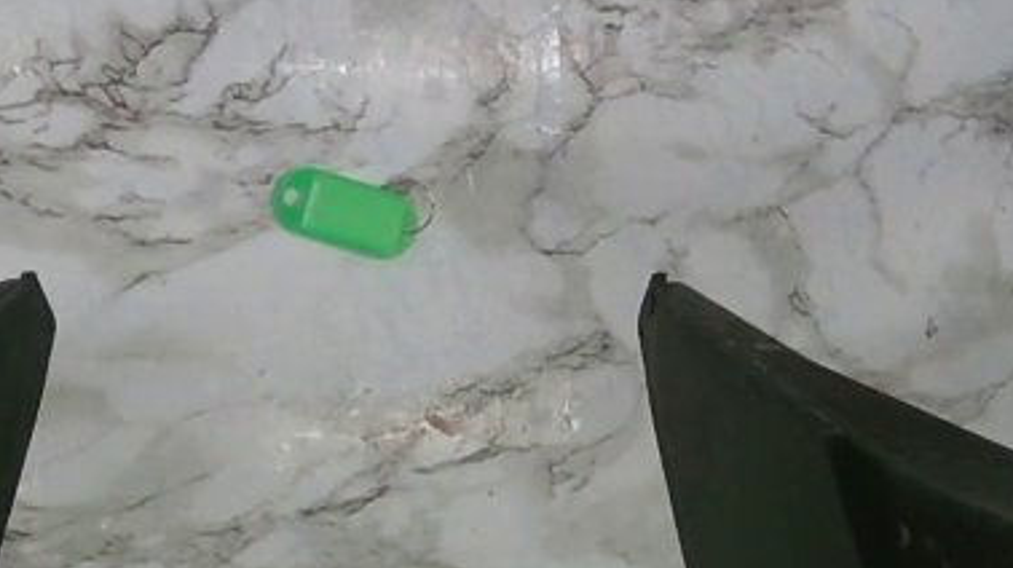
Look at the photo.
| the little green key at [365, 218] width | 2.2 cm. |
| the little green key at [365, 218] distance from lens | 34.4 cm. |
